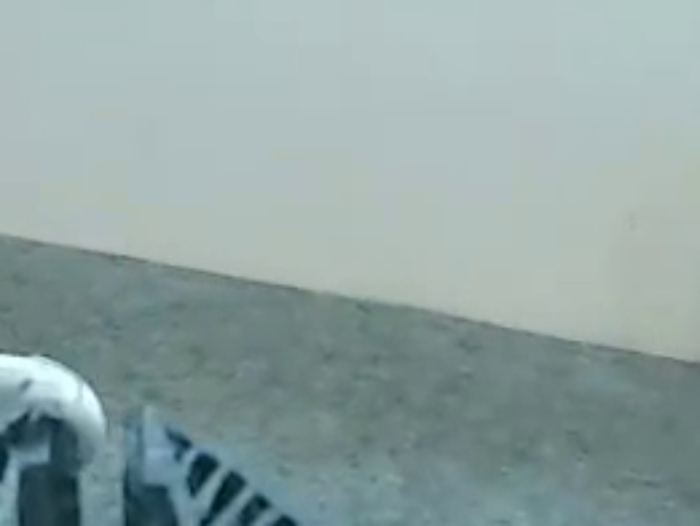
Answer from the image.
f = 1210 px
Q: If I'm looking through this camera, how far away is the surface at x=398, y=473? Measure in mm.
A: That's 427 mm.
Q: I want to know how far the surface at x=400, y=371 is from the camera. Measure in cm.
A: 49.0 cm.
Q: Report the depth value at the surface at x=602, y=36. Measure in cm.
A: The surface at x=602, y=36 sits about 49.2 cm away.
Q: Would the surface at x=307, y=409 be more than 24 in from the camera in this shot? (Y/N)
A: N.
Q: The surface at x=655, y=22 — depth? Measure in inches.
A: That's 19.4 in.
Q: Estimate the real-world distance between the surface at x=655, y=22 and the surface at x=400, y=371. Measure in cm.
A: 17.0 cm
